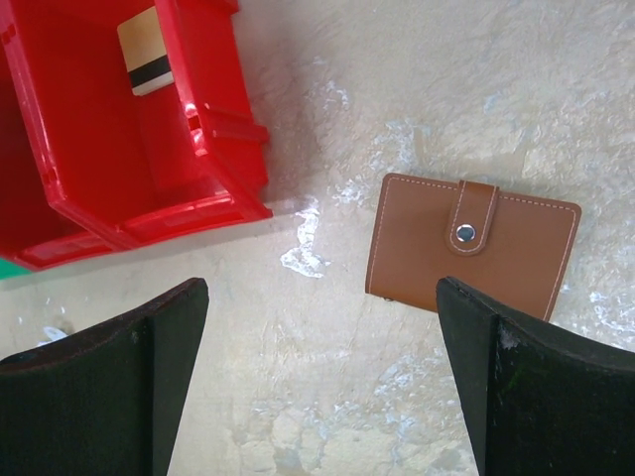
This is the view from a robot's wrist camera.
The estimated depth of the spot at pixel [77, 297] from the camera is 37.0 cm.
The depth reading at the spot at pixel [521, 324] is 9.5 cm.
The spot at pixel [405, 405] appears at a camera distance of 26.8 cm.
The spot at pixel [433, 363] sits 25.5 cm from the camera.
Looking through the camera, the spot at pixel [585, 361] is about 6.9 cm away.
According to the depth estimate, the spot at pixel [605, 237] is 20.9 cm from the camera.
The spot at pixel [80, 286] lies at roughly 36.6 cm from the camera.
